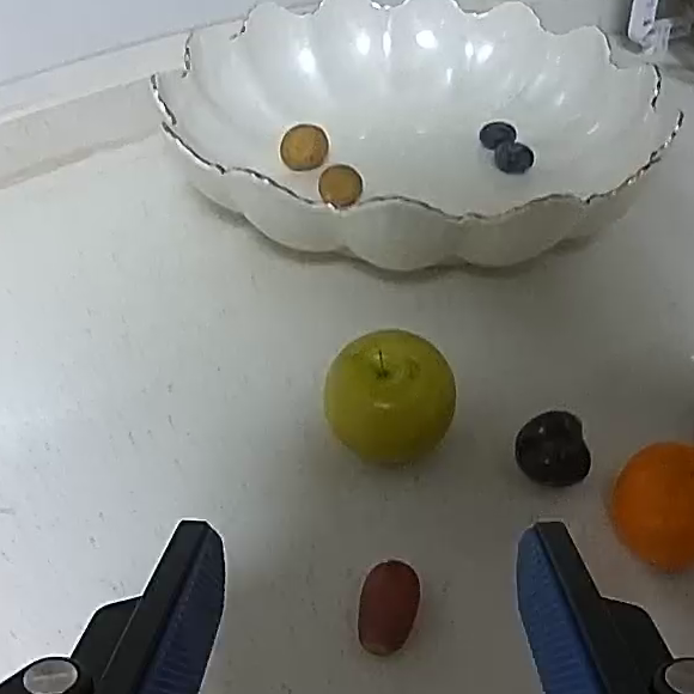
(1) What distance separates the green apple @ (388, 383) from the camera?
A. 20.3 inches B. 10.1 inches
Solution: B
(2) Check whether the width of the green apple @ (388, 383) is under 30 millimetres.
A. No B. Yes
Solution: A
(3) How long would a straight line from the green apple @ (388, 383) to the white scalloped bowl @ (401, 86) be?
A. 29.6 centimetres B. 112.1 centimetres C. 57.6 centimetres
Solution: A
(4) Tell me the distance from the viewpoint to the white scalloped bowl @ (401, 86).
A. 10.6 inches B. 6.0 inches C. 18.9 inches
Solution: C
